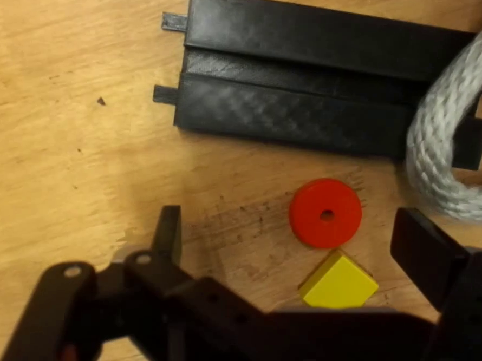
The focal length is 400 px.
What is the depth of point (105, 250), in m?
0.213
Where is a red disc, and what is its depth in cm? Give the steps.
Position in the image: (326, 204)
Edges: (289, 213), (361, 213)
Apparent size = 361 - 289 = 72 px
True size: about 3.7 cm
Depth = focal length * true size / apparent size = 400 * 3.7 / 72 = 20.6 cm
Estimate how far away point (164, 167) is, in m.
0.206
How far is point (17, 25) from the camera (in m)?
0.193
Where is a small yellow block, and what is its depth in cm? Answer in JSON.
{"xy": [338, 287], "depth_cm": 20.9}
